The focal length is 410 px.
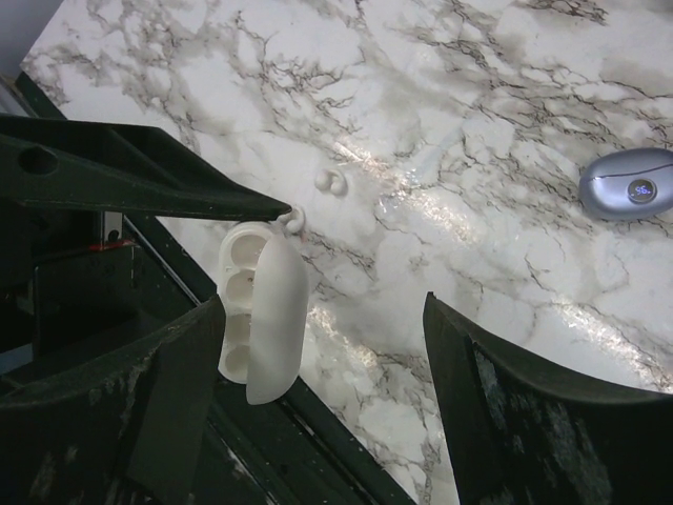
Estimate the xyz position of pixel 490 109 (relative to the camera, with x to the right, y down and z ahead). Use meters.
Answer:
(0.124, -0.118, 0.335)

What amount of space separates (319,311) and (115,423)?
0.937ft

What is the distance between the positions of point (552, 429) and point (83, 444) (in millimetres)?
74

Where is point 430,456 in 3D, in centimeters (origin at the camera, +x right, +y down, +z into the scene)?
(7.1, 15.6, 31.7)

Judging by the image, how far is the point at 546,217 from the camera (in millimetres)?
313

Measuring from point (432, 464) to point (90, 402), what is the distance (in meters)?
0.304

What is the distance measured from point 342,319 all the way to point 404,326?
5.3 cm

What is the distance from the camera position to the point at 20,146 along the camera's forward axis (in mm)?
119

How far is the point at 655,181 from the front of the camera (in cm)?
26.9

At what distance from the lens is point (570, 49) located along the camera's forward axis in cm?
32.2

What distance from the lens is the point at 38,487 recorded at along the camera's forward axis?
0.199 feet

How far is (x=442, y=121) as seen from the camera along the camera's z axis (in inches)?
13.66

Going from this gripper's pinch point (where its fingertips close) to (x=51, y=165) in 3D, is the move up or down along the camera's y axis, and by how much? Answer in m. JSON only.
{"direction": "up", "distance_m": 0.047}

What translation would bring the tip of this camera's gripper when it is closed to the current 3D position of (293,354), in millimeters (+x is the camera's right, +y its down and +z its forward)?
(-11, 19, 10)

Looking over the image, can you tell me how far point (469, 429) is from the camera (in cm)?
9.9

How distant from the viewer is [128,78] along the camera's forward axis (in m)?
0.468

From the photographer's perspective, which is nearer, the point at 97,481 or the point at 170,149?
the point at 97,481

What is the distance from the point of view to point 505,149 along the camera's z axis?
12.91 inches

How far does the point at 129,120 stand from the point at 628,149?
476mm

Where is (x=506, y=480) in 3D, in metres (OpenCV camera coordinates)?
(0.032, 0.043, 0.077)

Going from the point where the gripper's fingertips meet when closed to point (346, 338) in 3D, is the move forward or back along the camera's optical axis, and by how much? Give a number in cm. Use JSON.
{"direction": "forward", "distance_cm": 20.1}

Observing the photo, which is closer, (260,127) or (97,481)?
(97,481)

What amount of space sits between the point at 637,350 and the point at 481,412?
0.865 ft

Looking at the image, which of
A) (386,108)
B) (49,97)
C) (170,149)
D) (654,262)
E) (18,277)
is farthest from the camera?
(49,97)

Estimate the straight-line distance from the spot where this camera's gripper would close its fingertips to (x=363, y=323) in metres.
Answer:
0.203

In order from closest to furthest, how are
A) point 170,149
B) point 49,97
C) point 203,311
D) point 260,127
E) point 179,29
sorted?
point 203,311
point 170,149
point 260,127
point 179,29
point 49,97

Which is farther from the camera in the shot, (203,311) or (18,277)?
(18,277)
